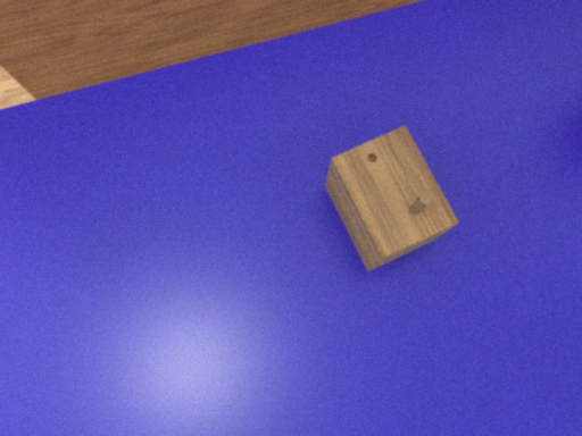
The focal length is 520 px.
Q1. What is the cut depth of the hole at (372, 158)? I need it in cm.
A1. 0.5

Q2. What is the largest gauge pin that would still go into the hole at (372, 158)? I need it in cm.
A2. 0.7

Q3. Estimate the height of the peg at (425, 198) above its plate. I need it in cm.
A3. 3.1

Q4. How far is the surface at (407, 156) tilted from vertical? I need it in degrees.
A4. 90

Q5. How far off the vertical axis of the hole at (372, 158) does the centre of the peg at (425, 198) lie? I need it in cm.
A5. 4.7

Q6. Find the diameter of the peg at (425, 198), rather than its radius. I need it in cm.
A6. 0.8

